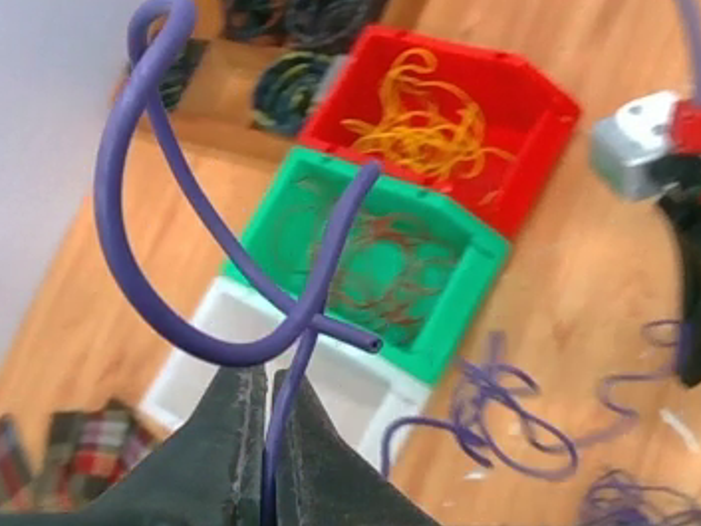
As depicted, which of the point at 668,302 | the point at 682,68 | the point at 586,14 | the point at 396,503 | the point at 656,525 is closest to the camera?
the point at 396,503

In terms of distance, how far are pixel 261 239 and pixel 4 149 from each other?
0.915 feet

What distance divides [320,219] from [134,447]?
0.251 metres

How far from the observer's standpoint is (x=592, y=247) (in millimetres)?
648

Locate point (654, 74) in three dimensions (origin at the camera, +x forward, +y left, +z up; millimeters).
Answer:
(686, -233, 146)

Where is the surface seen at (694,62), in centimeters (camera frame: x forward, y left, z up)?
(63.7, -24.4, 14.4)

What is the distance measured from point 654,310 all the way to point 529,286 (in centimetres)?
8.9

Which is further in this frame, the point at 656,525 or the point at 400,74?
the point at 400,74

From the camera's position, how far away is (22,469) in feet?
2.469

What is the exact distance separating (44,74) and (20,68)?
2.9 cm

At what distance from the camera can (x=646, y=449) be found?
57.9 centimetres

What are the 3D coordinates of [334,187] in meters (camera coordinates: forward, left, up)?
(0.693, 0.014, 0.060)

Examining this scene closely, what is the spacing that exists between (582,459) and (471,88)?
29.4cm

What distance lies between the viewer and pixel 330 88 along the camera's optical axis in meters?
0.702

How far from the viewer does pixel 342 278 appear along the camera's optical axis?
707 mm

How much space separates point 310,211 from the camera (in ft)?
2.342

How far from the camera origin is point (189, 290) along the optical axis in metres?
0.767

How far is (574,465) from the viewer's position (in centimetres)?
59.2

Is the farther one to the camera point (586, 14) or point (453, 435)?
point (586, 14)

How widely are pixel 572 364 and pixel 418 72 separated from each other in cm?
26.2

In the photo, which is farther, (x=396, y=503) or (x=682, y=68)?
(x=682, y=68)

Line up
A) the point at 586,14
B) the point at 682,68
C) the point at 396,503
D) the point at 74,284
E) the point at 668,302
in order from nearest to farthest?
the point at 396,503 → the point at 668,302 → the point at 682,68 → the point at 586,14 → the point at 74,284

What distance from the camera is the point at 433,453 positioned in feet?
2.067
